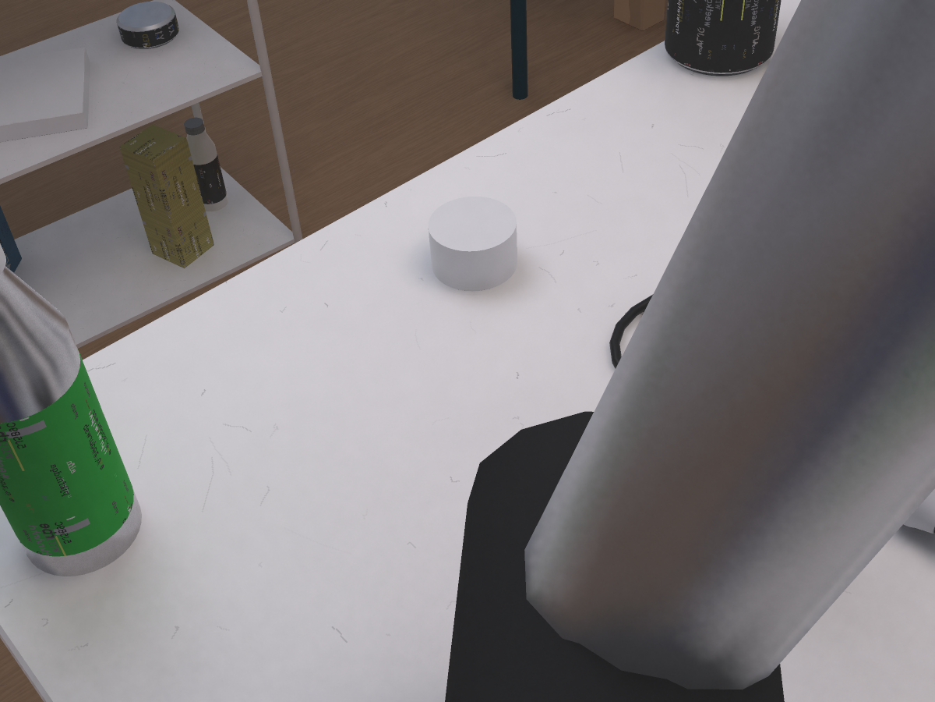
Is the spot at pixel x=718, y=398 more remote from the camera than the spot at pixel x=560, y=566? no
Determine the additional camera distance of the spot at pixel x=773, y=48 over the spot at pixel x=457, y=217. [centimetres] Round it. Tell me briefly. 15 cm more distance.
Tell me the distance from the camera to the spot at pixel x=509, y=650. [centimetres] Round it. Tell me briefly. Depth: 30 cm.
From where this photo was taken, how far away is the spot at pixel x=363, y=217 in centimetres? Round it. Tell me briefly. It's about 69 cm away.
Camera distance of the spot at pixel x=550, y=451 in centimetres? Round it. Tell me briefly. 35 cm or so.
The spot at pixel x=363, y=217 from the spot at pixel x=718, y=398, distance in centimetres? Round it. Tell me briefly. The distance is about 48 cm.
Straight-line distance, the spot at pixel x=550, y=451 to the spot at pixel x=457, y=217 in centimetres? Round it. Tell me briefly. roughly 31 cm
